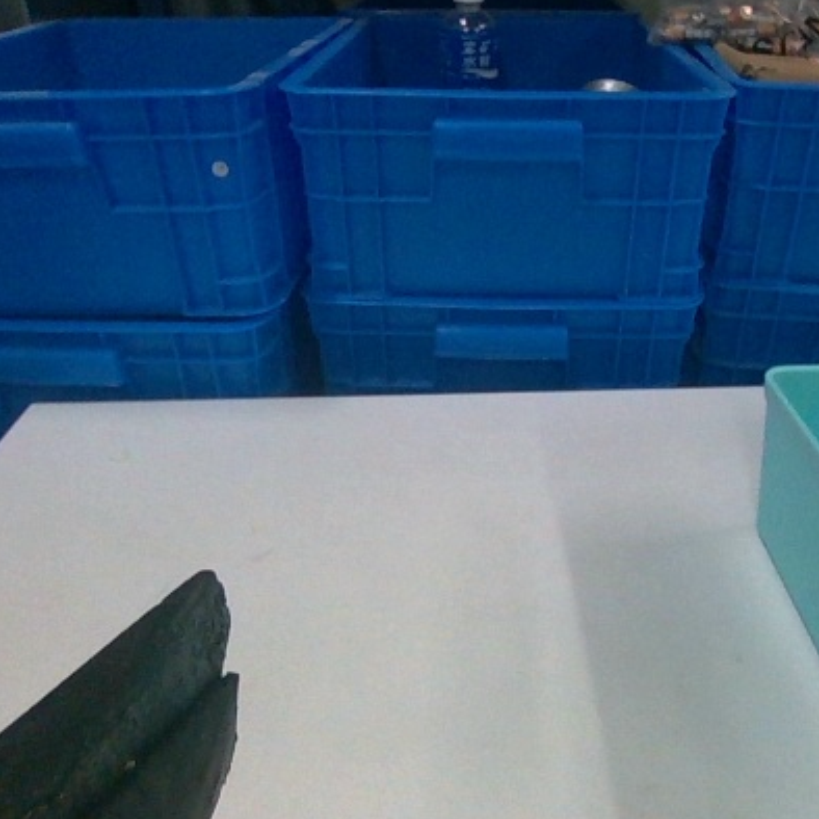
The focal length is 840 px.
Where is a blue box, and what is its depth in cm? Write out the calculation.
Position in the image: (531, 190)
Opposite edges: (304, 156), (711, 156)
Span in pixels = 711 − 304 = 407 px
Physical span ≈ 29.1 cm
Distance = focal length × physical span / span in pixels = 840 × 29.1 / 407 = 60.1 cm
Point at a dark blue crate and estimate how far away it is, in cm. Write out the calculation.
Position in the image: (395, 346)
Opposite edges: (320, 344), (684, 345)
Span in pixels = √((684 − 320)² + (345 − 344)²) = 364 px
Physical span ≈ 29.3 cm
Distance = focal length × physical span / span in pixels = 840 × 29.3 / 364 = 67.6 cm
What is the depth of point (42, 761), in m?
0.069
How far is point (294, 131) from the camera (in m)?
0.589
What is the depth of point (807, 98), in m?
0.614
